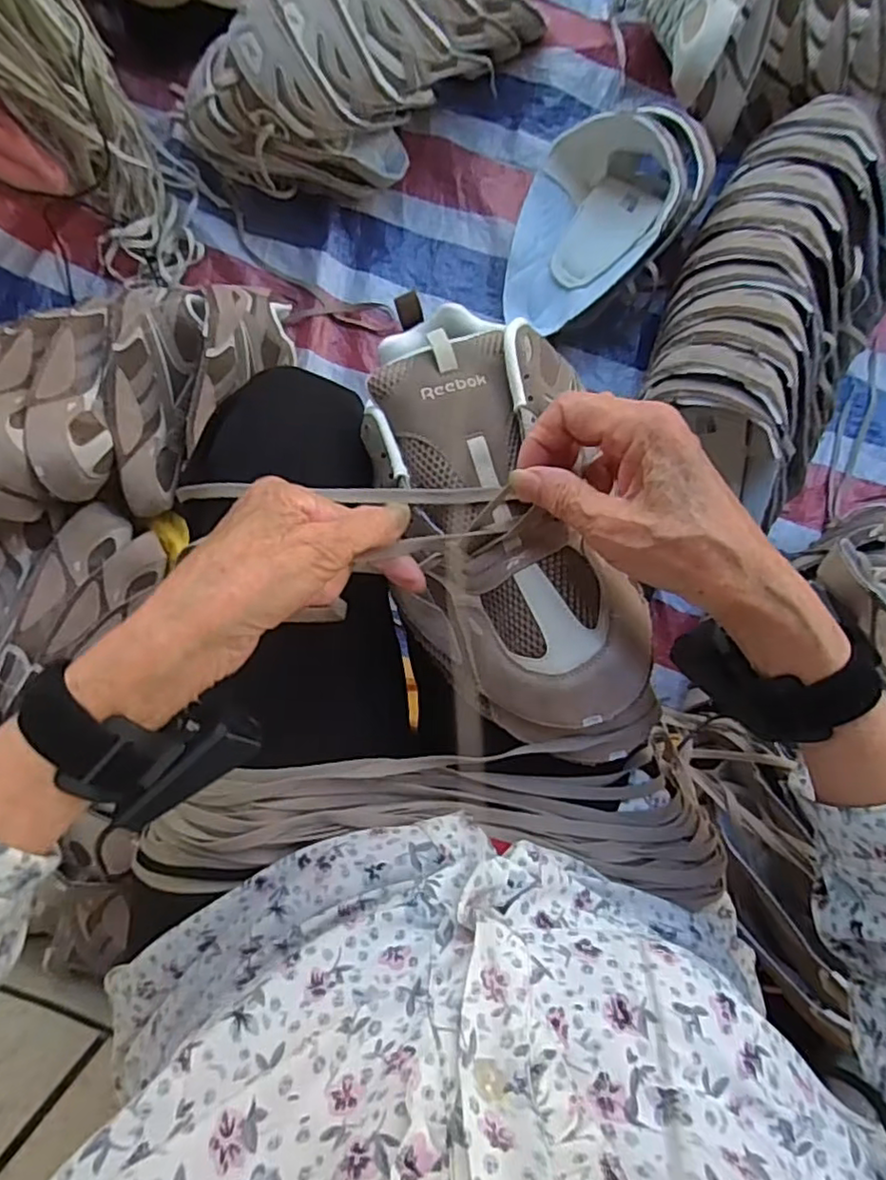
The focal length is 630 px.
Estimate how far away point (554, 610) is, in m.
0.33
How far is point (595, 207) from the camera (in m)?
0.70
